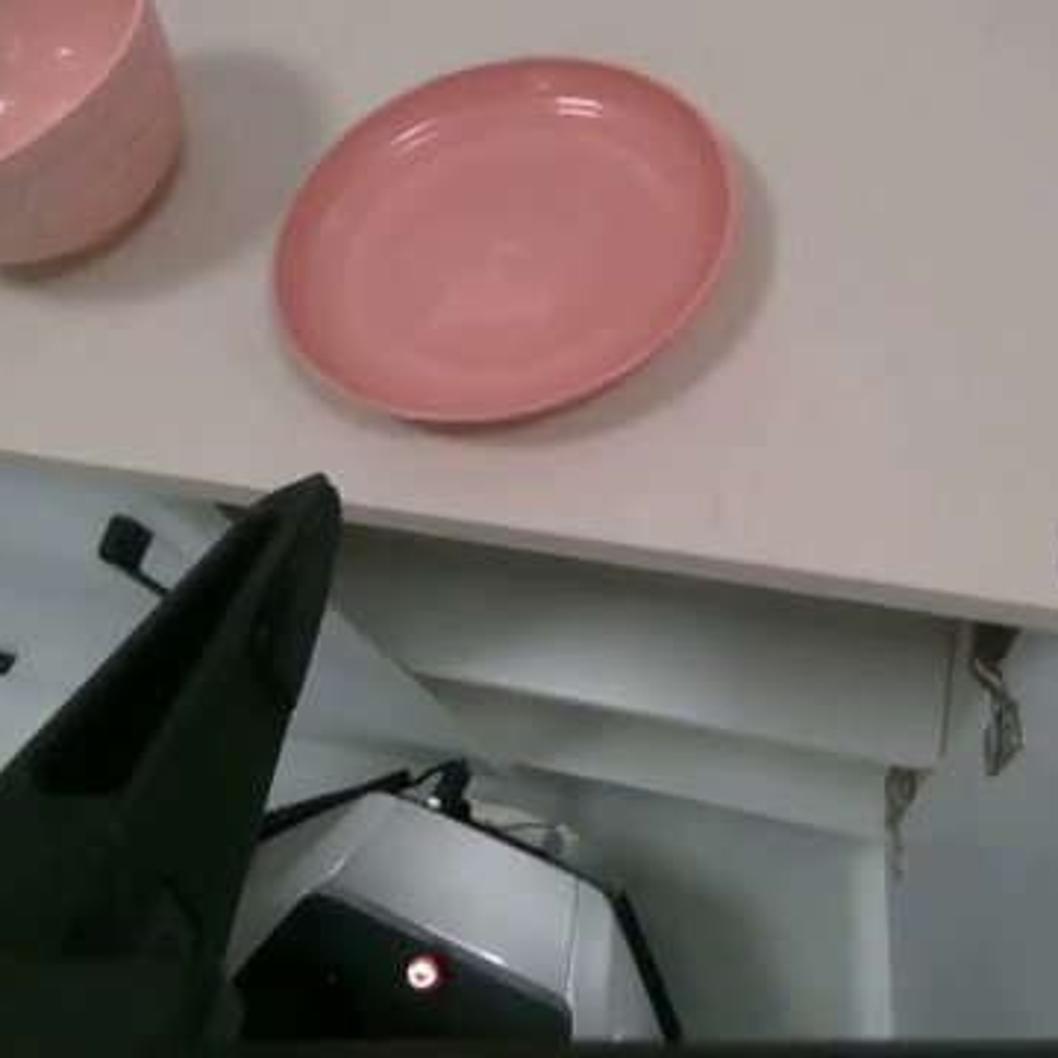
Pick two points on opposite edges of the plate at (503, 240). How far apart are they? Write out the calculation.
Real size ~ 16.8 cm
Endpoints: (277, 240), (730, 240)
Size in pixels = 730 - 277 = 453 px
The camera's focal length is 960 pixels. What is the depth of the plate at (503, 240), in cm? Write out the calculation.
Distance from the camera = focal length * real size / size in pixels = 960 * 16.8 / 453 = 35.6 cm
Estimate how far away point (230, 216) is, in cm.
39.0
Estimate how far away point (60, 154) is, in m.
0.329
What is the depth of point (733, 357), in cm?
32.3
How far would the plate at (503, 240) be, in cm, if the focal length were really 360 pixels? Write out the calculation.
Distance from the camera = focal length * real size / size in pixels = 360 * 16.8 / 453 = 13.4 cm
